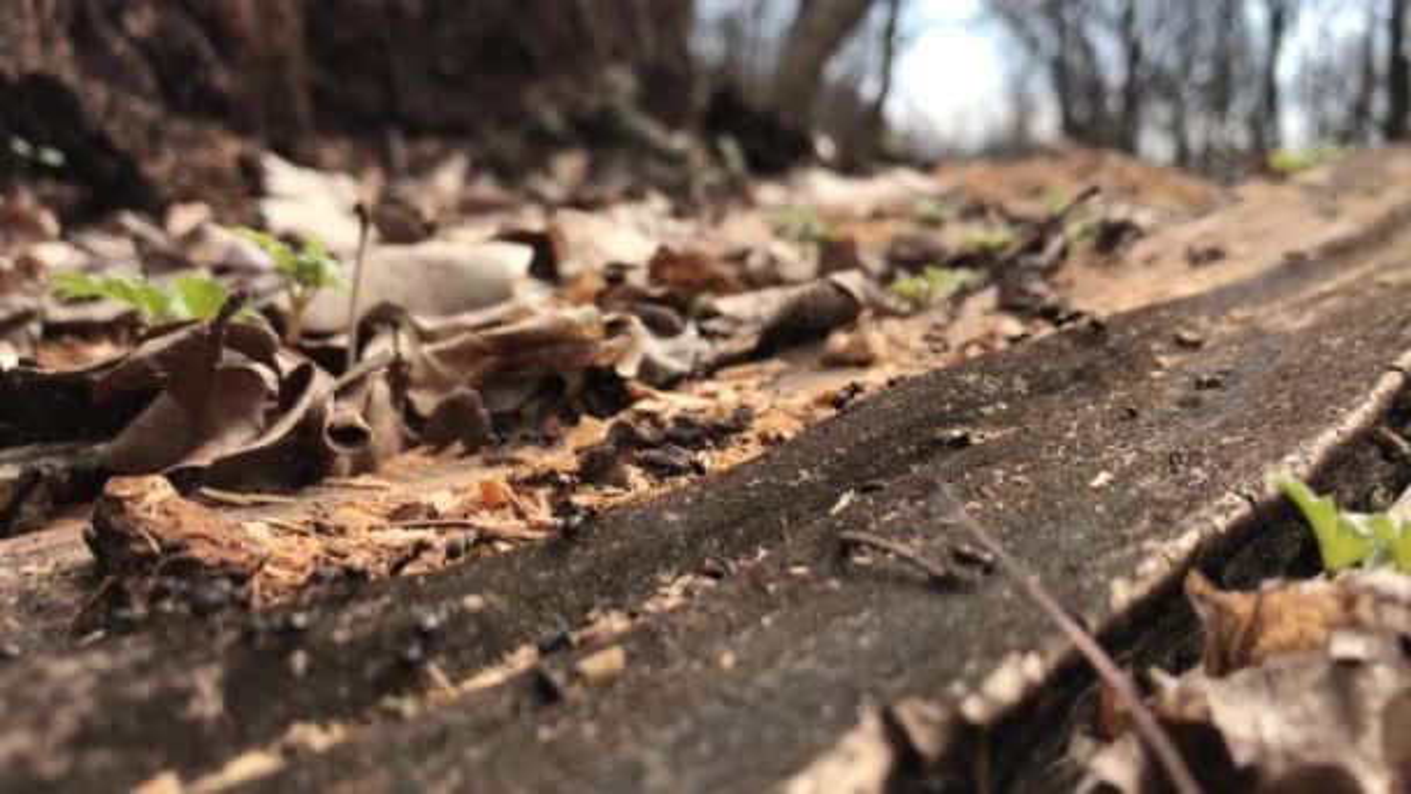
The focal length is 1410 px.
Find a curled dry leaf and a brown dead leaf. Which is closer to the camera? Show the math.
Curled dry leaf: at (428, 282), depth: about 32.0 cm
Brown dead leaf: at (1270, 618), depth: about 18.8 cm
Comparison: 18.8 < 32.0
Answer: brown dead leaf
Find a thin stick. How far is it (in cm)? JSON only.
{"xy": [356, 284], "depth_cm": 28.4}
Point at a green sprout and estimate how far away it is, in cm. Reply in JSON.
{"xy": [149, 296], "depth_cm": 27.1}
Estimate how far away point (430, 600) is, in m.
0.20
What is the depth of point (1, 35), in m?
0.41
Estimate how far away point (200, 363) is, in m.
0.24
